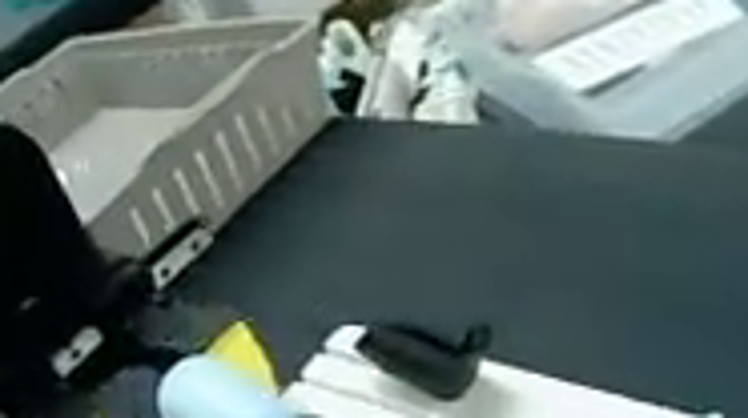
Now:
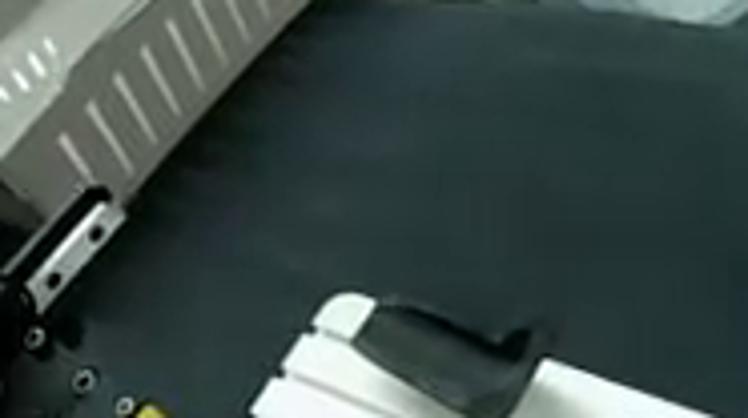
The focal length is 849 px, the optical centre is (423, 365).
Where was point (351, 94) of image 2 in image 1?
[357, 192]
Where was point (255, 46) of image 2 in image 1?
[282, 157]
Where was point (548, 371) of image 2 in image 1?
[487, 367]
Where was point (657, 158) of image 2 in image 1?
[582, 231]
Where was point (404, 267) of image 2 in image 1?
[395, 305]
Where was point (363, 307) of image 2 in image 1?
[360, 331]
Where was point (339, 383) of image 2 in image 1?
[340, 383]
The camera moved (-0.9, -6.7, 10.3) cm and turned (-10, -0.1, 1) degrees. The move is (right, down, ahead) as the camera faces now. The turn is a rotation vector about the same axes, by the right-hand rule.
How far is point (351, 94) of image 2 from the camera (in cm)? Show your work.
Same point in image 1: (357, 192)
Lens distortion: too large to triangulate
Estimated depth ≈ 39.8 cm
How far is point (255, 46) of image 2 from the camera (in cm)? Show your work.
Same point in image 1: (282, 157)
Lens distortion: too large to triangulate
Estimated depth ≈ 44.2 cm
